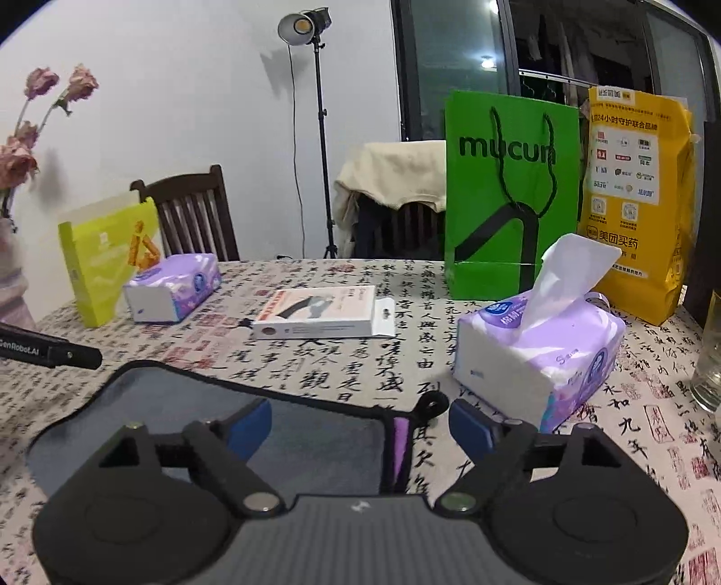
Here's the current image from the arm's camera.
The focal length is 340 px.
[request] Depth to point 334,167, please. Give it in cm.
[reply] 154 centimeters.
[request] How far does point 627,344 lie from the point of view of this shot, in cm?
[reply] 29 centimeters.
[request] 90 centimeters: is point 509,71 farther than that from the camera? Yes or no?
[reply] Yes.
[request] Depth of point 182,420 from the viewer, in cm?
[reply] 23 centimeters.
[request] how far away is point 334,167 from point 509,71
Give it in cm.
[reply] 113 centimeters.
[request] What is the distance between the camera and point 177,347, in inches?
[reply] 14 inches.
